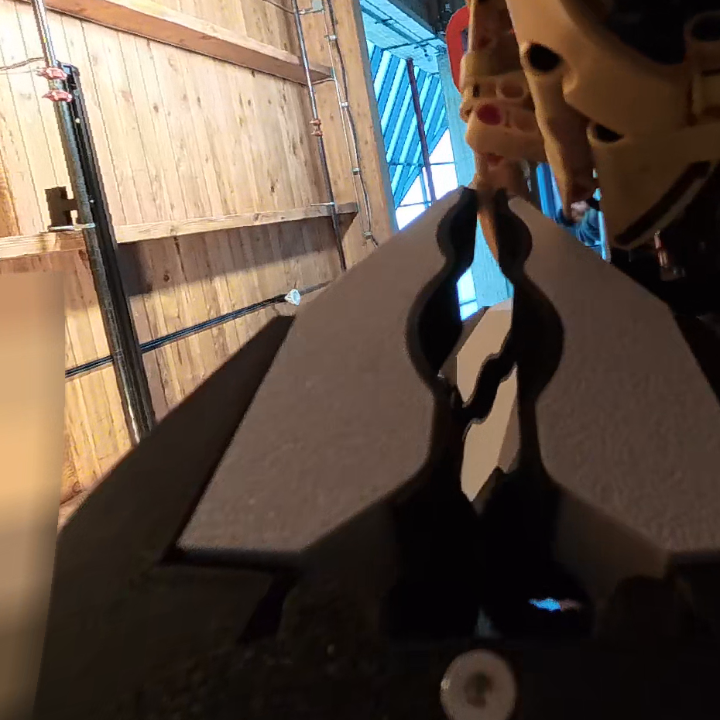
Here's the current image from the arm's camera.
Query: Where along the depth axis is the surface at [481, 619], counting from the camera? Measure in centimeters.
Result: 16.7cm
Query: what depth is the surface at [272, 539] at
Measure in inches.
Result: 2.8in
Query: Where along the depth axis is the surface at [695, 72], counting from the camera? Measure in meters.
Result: 0.073m
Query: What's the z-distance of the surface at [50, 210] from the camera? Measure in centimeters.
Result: 313.6cm
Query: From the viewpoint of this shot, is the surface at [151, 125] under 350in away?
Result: Yes
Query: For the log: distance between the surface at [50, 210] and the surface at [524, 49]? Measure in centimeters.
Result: 341.9cm
